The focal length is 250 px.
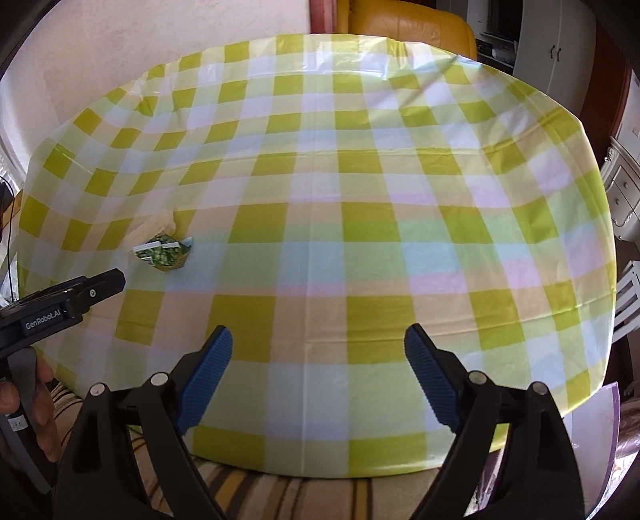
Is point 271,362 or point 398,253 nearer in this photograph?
point 271,362

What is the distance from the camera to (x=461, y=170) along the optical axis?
280mm

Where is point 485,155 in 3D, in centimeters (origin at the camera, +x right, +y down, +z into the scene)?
(24.7, -16.0, 27.9)

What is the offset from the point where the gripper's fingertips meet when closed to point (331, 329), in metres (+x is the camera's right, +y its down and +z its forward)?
(0.008, 0.014, 0.054)

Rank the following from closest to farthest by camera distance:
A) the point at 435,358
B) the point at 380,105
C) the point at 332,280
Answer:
1. the point at 435,358
2. the point at 332,280
3. the point at 380,105

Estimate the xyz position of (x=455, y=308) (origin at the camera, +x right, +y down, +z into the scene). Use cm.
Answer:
(11.7, 3.8, 18.6)

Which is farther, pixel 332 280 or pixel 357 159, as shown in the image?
pixel 357 159

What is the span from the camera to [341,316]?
189 millimetres

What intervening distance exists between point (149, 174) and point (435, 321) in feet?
1.498

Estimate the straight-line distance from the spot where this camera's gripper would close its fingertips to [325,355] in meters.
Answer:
0.052

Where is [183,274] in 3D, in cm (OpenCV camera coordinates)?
(-13.2, 1.1, 21.5)

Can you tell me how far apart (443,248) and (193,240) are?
25.8 cm

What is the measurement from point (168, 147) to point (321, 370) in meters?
0.447

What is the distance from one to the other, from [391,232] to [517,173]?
22.5cm

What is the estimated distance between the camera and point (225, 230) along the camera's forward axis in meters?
0.244

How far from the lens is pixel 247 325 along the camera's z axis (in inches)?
7.35

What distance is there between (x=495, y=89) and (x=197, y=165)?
0.534m

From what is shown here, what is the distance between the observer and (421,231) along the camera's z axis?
0.235 metres

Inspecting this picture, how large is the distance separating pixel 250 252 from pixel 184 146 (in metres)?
0.295

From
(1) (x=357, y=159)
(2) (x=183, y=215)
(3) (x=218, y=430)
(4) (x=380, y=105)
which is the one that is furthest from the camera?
(4) (x=380, y=105)

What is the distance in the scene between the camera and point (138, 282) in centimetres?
21.1

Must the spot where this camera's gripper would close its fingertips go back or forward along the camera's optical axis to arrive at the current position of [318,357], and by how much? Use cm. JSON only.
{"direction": "forward", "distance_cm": 4.2}

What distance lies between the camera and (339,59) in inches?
14.36

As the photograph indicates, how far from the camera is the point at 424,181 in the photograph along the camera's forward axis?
27.7 cm

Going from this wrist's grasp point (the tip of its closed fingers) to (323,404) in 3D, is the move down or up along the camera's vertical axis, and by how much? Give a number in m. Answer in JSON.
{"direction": "down", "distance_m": 0.061}

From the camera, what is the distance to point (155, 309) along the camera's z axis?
19.4cm

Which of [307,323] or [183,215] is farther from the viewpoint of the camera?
[183,215]
